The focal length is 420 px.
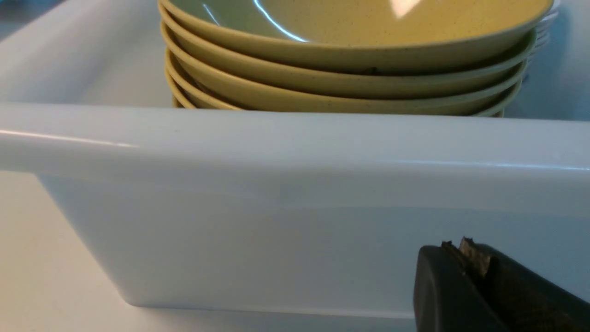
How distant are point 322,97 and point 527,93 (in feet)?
1.07

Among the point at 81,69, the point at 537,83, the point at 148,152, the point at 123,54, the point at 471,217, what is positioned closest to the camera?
the point at 148,152

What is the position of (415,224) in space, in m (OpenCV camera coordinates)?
(0.047, 0.021, 0.165)

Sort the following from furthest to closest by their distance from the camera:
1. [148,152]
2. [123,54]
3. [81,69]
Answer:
[123,54], [81,69], [148,152]

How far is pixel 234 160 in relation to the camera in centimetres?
12.4

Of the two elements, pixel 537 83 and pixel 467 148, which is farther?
pixel 537 83

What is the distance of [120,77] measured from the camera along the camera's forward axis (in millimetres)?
254

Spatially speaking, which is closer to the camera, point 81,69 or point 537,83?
point 81,69

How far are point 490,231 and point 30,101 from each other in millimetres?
196

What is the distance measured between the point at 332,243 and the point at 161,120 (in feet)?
0.29

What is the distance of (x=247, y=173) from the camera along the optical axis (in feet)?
0.41

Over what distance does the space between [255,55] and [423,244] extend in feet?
0.35

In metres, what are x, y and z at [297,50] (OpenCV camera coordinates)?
(0.000, -0.048, 0.166)

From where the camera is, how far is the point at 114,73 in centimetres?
24.6

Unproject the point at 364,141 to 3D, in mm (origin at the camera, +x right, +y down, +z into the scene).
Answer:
(21, -9, 128)

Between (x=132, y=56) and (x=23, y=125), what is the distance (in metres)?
0.15

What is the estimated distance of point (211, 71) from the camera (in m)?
0.19

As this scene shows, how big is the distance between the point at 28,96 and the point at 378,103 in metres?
0.15

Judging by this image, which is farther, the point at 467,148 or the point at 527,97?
the point at 527,97

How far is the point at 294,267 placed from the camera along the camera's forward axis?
195 mm

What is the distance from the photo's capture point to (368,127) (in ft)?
0.43

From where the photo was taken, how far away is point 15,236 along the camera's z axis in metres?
0.28

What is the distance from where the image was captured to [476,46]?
0.17m
